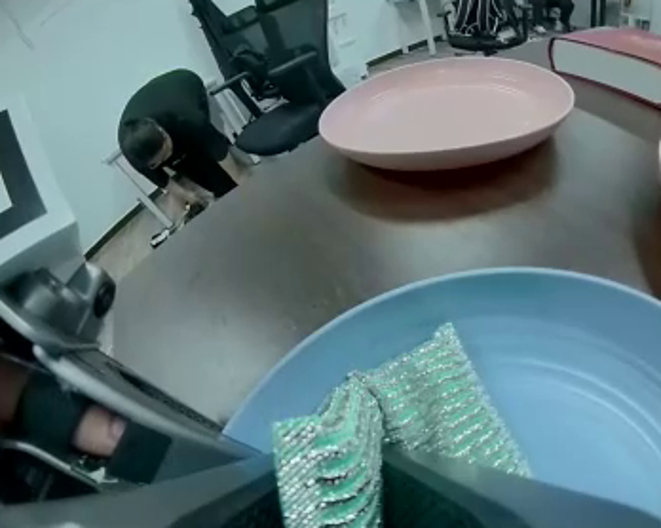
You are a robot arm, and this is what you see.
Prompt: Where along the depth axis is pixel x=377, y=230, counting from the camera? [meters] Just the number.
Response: 0.210

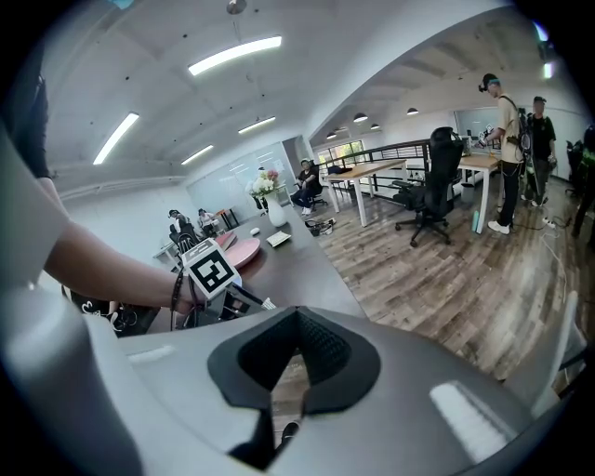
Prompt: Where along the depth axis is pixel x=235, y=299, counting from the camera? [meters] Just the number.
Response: 0.229

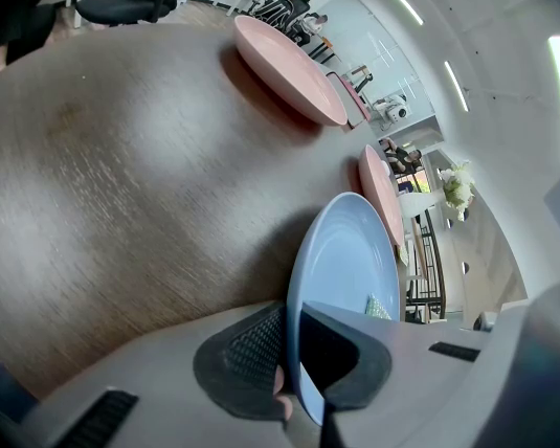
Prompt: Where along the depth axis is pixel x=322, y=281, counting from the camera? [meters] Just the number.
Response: 0.134

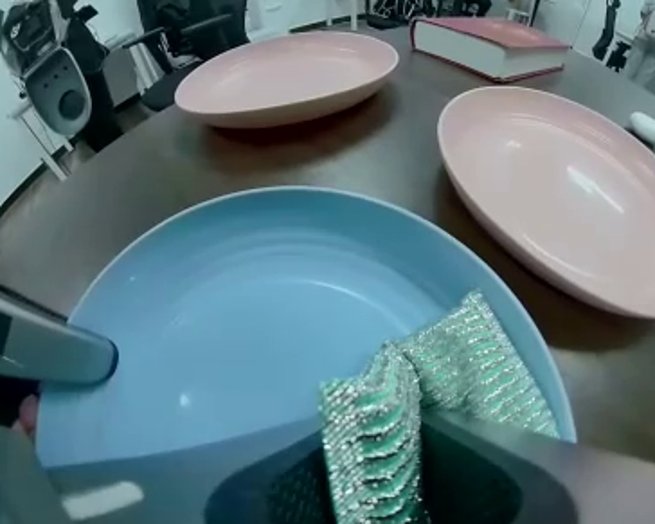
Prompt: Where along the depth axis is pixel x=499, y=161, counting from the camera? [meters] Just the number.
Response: 0.187

